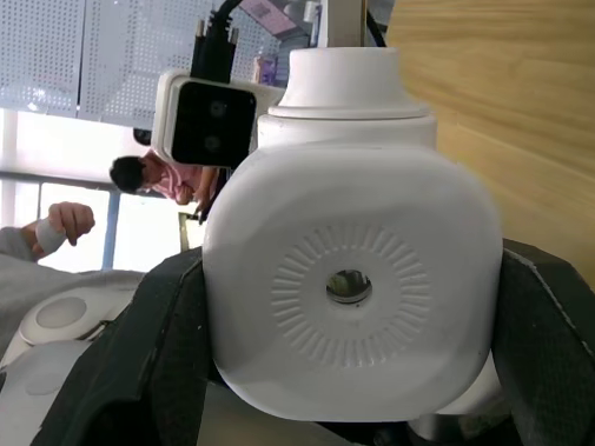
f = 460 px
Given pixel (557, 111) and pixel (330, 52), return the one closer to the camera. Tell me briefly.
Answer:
Looks like pixel (330, 52).
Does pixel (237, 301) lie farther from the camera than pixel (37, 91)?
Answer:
No.
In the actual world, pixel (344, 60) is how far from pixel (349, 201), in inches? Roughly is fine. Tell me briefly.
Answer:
1 inch
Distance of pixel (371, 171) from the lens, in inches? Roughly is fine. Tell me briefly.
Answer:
Roughly 3 inches.
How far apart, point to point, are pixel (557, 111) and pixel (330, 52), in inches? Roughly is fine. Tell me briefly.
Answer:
Around 15 inches.
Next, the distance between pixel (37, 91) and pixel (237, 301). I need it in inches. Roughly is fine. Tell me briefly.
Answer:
Around 61 inches.
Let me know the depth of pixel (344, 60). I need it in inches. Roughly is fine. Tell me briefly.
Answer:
About 3 inches from the camera.
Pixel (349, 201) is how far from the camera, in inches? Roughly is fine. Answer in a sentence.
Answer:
The depth is 3 inches.
